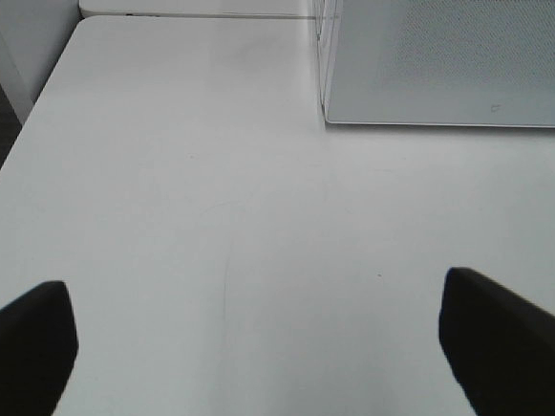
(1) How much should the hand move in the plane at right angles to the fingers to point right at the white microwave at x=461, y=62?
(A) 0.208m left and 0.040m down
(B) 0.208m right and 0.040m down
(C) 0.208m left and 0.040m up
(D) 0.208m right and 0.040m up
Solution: (D) 0.208m right and 0.040m up
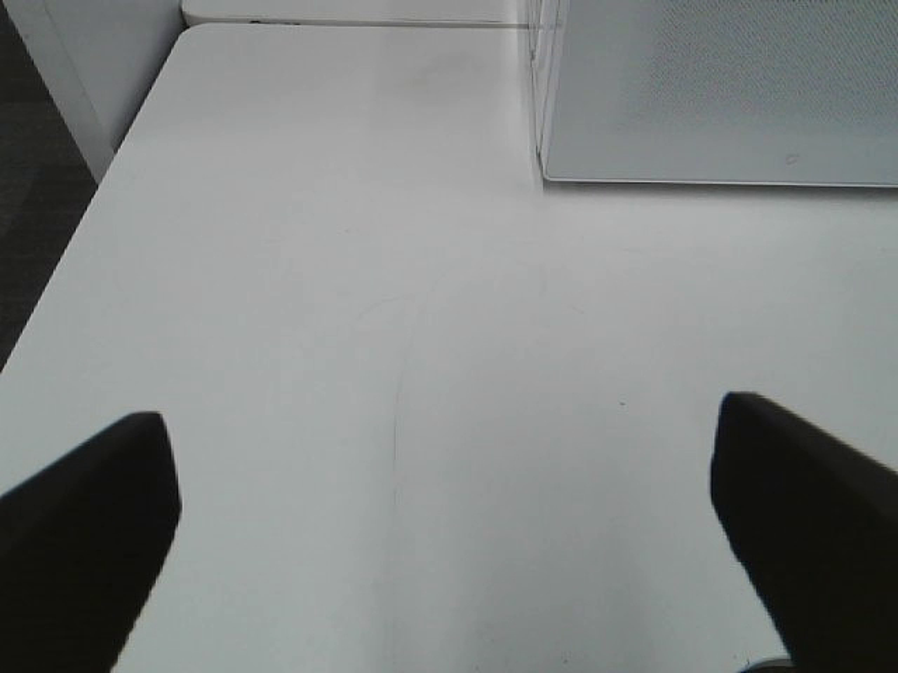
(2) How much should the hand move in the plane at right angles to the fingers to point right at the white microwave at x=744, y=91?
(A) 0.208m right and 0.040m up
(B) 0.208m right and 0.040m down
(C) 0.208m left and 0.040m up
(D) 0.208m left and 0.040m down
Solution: (A) 0.208m right and 0.040m up
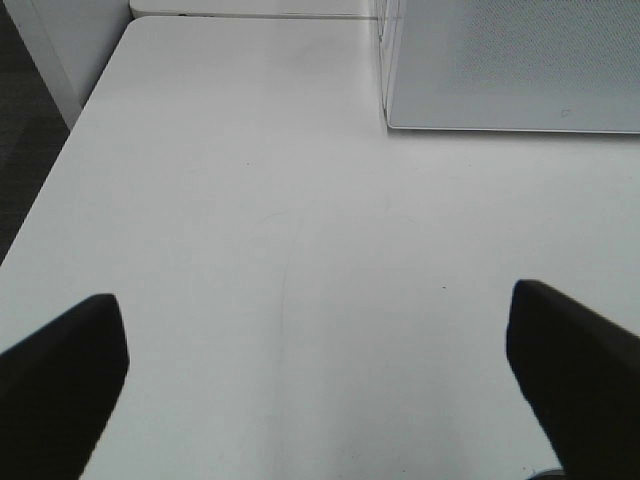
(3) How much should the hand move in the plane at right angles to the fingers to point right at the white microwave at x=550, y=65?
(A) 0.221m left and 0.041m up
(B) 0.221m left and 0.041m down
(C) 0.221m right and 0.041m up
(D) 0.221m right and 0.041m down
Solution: (C) 0.221m right and 0.041m up
